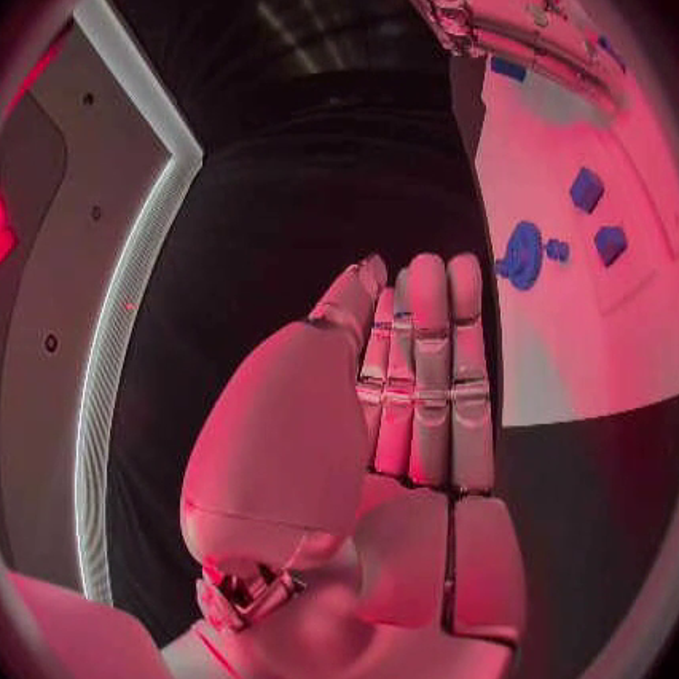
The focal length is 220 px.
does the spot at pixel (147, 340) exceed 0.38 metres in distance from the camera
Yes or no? Yes
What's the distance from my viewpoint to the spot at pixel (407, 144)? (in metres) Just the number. 0.739
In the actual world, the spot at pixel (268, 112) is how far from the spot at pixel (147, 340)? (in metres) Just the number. 1.257
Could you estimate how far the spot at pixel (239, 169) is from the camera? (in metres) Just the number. 0.994
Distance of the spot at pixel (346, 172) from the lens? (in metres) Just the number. 0.774
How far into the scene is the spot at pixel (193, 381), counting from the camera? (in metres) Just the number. 0.733
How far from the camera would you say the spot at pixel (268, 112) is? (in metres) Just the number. 0.978
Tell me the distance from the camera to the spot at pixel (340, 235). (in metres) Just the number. 0.711
